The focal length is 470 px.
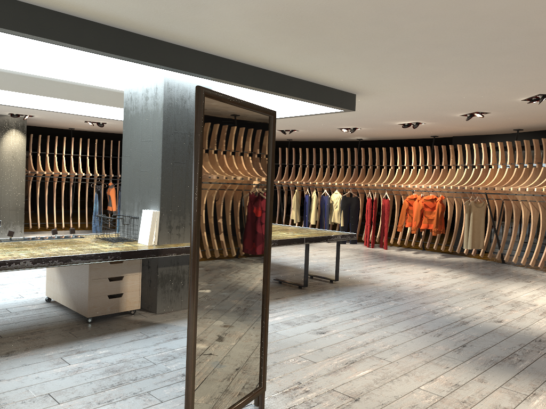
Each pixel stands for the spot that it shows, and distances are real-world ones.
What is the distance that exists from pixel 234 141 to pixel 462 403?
234 centimetres

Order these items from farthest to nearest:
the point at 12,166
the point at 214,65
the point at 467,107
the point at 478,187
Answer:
1. the point at 12,166
2. the point at 478,187
3. the point at 467,107
4. the point at 214,65

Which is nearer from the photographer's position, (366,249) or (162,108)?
(162,108)

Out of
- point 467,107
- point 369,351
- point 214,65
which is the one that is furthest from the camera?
point 467,107

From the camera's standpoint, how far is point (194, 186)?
230 cm

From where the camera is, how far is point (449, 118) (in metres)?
8.67

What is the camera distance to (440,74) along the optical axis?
544 centimetres

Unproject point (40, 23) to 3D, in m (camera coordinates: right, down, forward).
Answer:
(-1.85, -1.38, 3.77)

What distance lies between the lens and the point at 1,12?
3.57 m

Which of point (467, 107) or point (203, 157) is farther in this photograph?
point (467, 107)

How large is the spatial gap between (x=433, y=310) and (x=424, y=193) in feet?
19.8

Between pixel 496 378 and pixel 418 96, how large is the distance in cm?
424

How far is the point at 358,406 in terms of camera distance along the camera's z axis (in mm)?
3086

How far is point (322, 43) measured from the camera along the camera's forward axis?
14.6 feet

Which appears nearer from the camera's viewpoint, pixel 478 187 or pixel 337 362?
pixel 337 362

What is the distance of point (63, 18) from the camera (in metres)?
3.89

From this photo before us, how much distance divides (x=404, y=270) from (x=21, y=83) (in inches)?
265

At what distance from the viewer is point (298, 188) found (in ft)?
43.5

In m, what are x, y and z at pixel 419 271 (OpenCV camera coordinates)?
(2.59, 1.33, 8.38)

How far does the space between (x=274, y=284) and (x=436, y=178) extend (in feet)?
20.1

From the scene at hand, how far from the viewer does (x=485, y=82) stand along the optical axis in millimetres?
5744

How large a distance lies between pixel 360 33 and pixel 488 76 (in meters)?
2.20

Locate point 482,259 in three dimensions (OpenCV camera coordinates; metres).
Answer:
(4.58, 1.37, 10.35)
